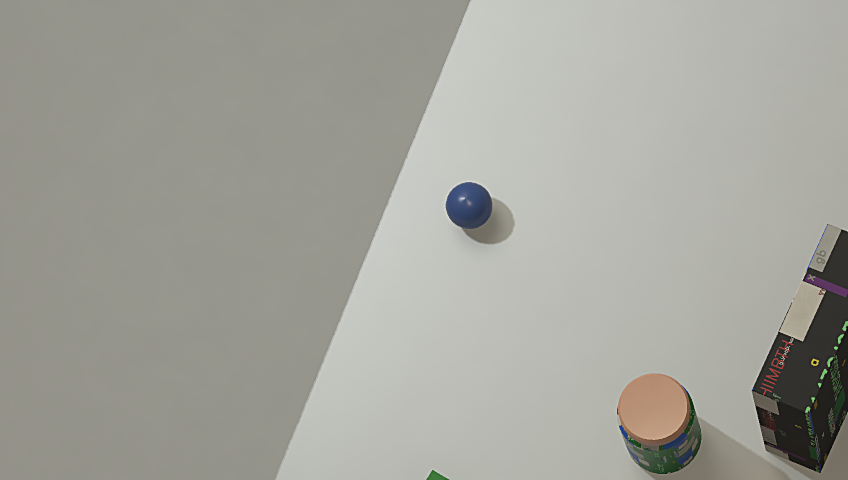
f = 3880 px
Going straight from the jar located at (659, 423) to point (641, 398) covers 0.03 m.
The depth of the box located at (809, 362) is 3.25 m.
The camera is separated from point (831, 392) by 3.30 m.
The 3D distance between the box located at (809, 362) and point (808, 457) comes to 0.16 m.
